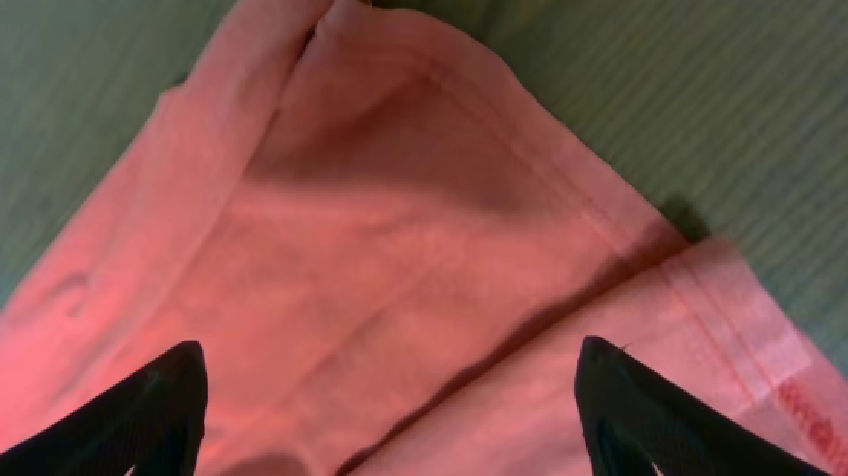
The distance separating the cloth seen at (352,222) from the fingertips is 9 cm.
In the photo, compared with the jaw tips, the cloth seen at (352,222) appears higher.
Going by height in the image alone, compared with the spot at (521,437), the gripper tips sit higher.
